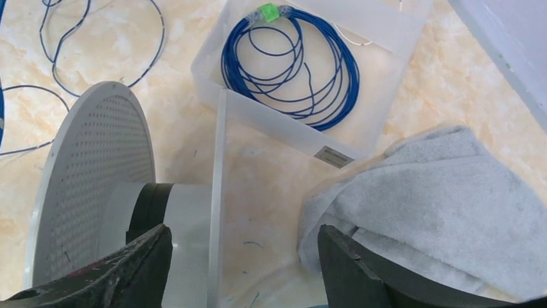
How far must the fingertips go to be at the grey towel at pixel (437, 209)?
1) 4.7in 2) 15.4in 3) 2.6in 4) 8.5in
4
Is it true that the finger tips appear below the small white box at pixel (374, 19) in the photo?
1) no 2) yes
2
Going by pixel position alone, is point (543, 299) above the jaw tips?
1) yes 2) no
2
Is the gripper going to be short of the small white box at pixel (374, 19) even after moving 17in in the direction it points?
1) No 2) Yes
1
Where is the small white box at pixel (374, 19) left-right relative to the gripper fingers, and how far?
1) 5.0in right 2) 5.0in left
1
